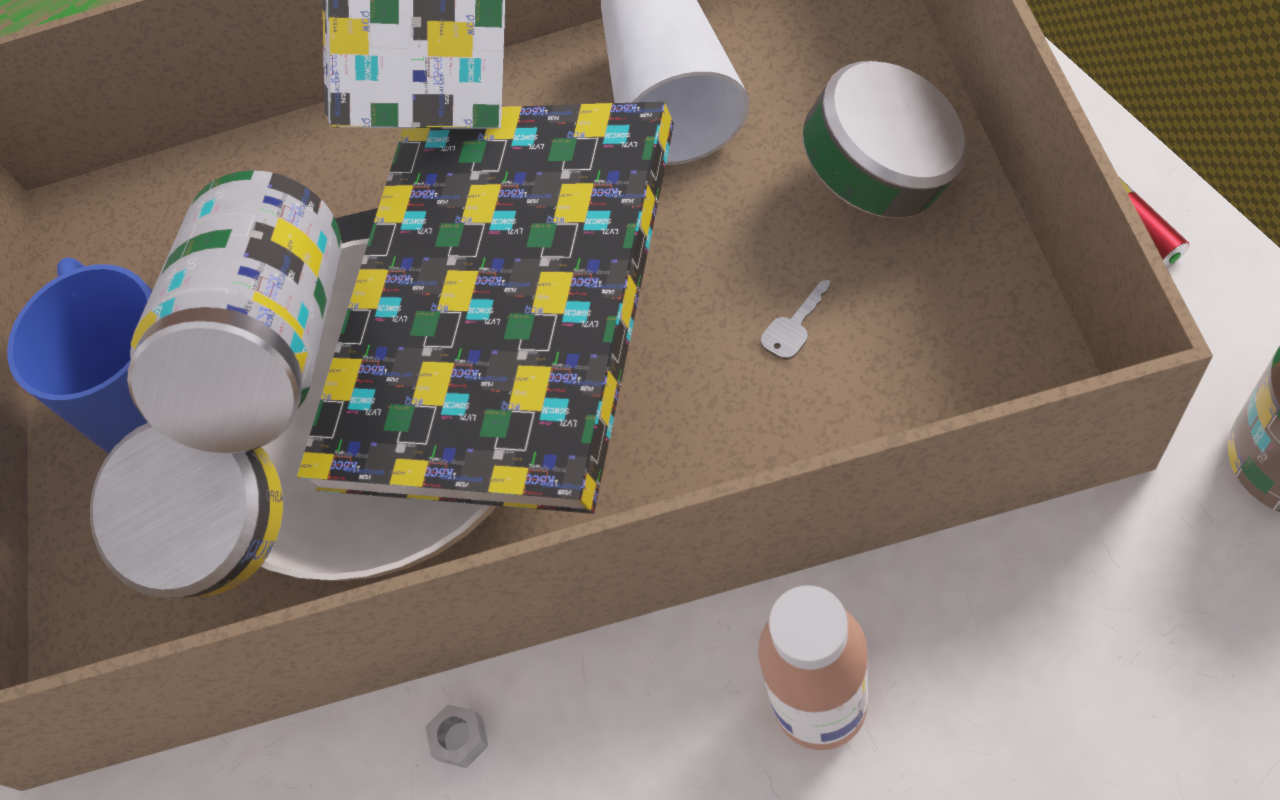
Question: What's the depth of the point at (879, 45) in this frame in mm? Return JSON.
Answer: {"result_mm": 777}

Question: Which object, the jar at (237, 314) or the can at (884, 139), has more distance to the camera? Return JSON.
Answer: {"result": "can"}

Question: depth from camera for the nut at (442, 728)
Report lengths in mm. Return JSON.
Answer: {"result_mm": 625}

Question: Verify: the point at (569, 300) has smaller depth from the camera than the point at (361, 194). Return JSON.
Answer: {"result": true}

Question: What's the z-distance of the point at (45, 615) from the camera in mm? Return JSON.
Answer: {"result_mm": 694}

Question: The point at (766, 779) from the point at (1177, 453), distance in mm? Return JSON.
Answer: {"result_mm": 262}

